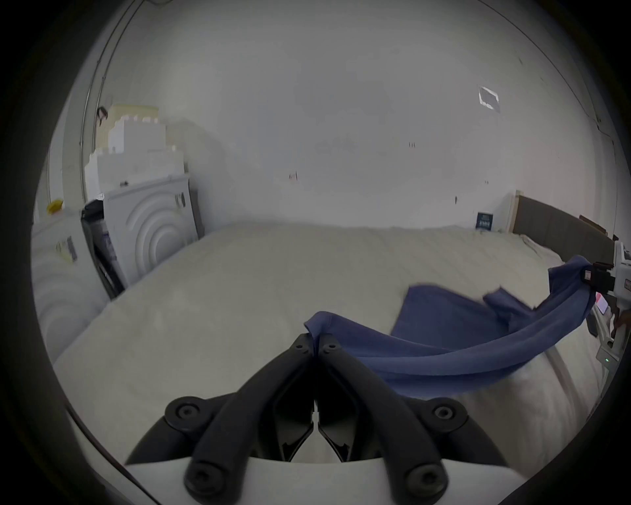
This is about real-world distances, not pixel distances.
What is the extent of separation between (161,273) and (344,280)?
57.7 cm

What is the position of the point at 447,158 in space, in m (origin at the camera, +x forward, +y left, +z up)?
(0.809, -0.755, 0.541)

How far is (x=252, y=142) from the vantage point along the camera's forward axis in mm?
847

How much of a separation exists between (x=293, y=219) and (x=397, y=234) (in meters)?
0.55

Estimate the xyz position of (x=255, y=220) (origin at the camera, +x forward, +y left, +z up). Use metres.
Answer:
(1.028, 0.350, 0.187)

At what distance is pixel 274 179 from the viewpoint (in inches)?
36.67

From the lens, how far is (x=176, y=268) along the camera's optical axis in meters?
0.51

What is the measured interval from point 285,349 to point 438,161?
1.14 meters

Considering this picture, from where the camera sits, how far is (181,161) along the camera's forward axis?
2.643 ft

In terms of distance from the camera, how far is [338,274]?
1.624ft

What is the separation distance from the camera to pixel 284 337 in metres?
0.30

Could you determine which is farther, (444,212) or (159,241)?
(444,212)

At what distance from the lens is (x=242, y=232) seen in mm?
833

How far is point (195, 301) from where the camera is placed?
373 mm

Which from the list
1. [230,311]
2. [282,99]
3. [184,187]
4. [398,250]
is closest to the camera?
[230,311]

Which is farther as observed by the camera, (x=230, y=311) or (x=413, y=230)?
(x=413, y=230)

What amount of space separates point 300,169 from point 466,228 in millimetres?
1076

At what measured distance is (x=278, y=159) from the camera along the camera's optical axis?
0.88 m

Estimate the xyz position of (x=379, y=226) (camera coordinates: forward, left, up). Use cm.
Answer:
(99.9, -35.6, 15.2)

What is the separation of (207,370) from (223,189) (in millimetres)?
989

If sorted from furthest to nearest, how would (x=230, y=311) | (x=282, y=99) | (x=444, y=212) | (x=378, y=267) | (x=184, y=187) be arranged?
1. (x=444, y=212)
2. (x=184, y=187)
3. (x=282, y=99)
4. (x=378, y=267)
5. (x=230, y=311)

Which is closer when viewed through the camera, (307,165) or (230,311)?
(230,311)

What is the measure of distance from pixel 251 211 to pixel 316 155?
472 mm
